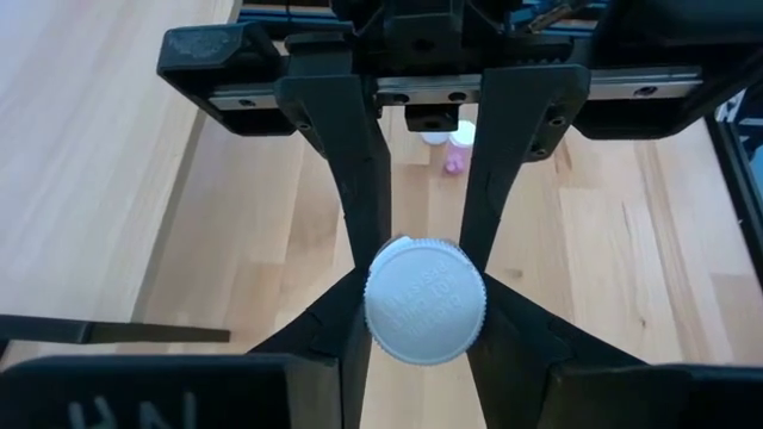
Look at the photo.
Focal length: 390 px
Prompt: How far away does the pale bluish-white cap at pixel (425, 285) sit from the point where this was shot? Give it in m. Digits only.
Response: 0.09

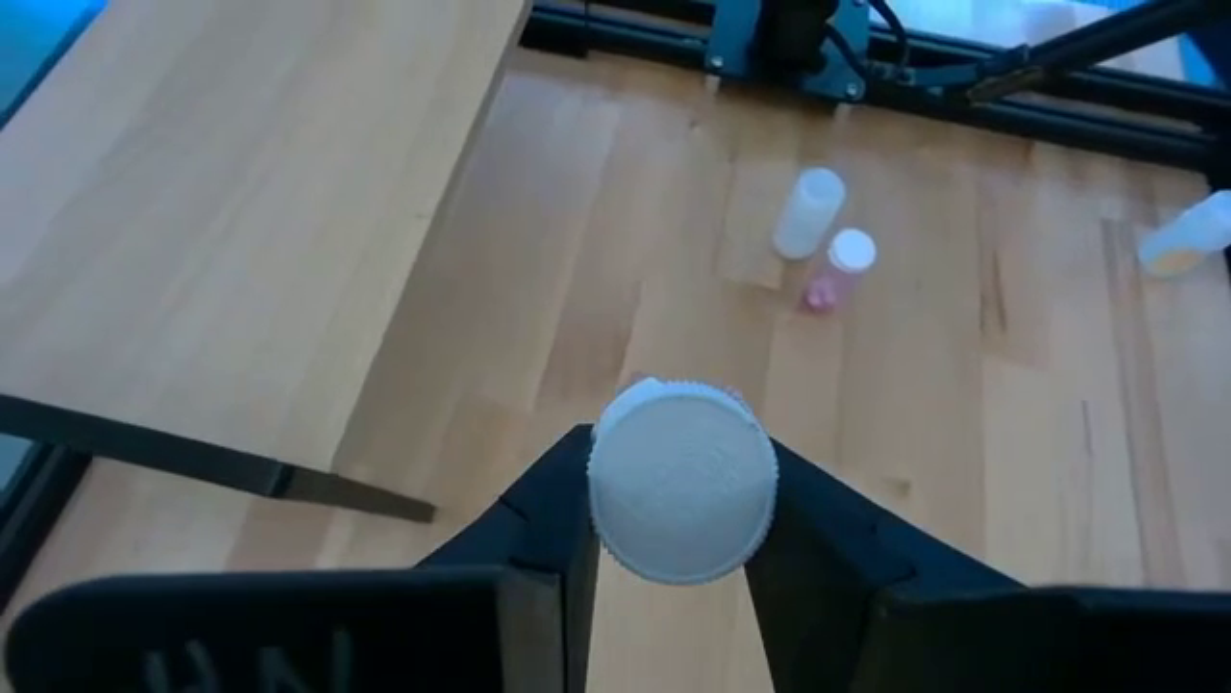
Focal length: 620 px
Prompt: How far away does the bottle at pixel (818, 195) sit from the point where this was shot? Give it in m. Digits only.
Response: 0.39

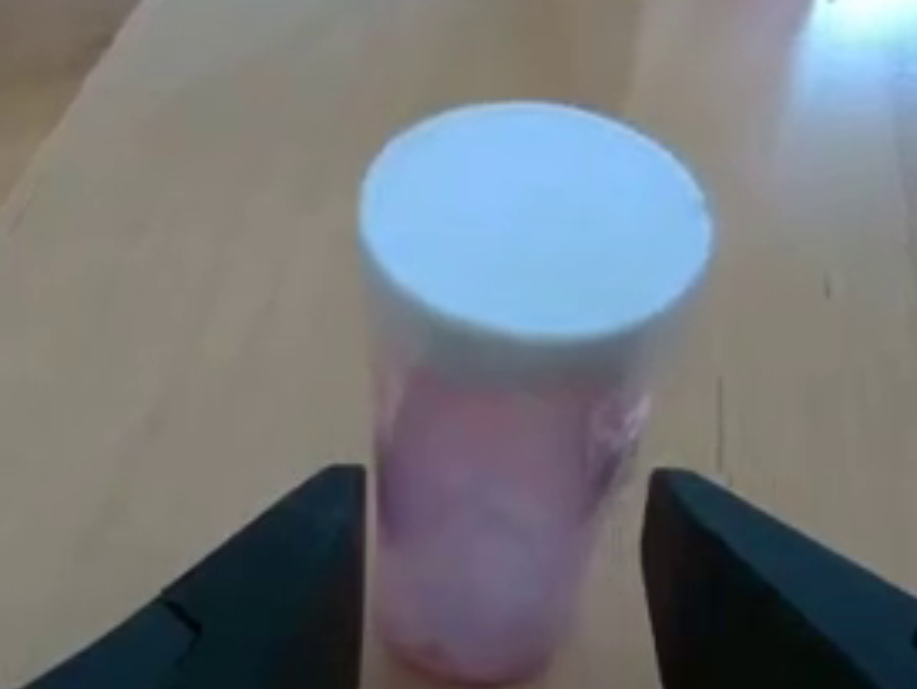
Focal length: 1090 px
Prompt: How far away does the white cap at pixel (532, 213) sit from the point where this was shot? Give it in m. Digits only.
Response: 0.09

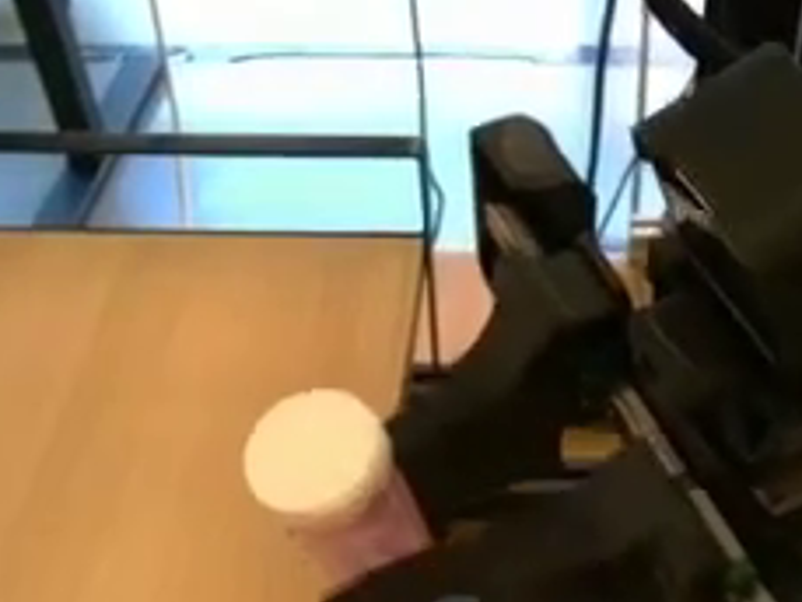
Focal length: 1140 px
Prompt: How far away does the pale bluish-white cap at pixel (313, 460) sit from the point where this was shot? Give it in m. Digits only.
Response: 0.22

